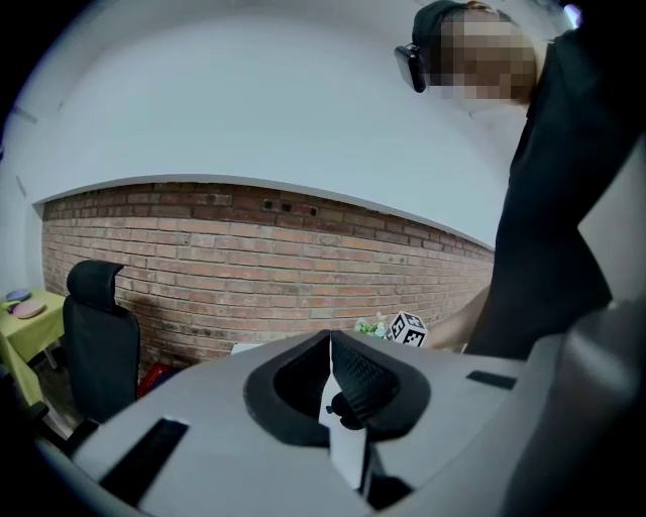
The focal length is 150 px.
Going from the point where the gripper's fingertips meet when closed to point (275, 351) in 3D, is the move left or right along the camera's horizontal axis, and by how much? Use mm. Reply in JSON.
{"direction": "left", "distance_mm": 36}

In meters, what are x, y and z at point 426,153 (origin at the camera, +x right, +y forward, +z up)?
(0.558, 0.648, 0.570)

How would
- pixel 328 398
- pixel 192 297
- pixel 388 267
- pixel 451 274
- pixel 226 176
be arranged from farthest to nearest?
pixel 451 274, pixel 388 267, pixel 192 297, pixel 226 176, pixel 328 398

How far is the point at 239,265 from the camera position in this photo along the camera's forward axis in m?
0.588

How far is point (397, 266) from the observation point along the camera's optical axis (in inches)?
32.11

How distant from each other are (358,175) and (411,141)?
422 mm

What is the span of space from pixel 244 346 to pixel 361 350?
0.731 m

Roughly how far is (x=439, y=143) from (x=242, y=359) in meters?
1.237

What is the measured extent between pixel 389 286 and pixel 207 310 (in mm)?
919

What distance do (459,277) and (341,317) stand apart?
1.112 meters

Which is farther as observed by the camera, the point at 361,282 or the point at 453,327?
the point at 361,282

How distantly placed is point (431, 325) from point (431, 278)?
39.6 centimetres

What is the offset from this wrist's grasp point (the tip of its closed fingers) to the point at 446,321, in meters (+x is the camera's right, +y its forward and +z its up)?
(0.316, 0.214, -0.117)

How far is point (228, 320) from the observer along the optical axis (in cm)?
58.5

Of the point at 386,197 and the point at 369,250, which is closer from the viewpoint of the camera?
the point at 386,197

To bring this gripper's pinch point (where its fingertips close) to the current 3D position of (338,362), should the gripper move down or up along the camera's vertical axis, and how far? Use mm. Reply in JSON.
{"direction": "down", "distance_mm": 20}

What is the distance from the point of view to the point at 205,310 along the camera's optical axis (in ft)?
1.811

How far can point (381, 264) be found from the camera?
78.2 centimetres

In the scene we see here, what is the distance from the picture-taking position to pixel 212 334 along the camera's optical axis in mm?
564

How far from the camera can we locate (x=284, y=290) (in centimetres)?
64.9

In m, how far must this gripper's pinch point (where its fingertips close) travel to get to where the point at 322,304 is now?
0.620

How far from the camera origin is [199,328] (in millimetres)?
545

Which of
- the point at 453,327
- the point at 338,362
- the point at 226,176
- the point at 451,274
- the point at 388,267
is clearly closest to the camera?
the point at 338,362

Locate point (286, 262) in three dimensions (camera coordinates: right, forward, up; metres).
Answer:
(-0.166, 0.643, -0.019)

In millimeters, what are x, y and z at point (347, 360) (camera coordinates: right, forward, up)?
(14, 84, -65)

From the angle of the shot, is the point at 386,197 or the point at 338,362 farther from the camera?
the point at 386,197

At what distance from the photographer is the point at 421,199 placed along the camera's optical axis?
65.4cm
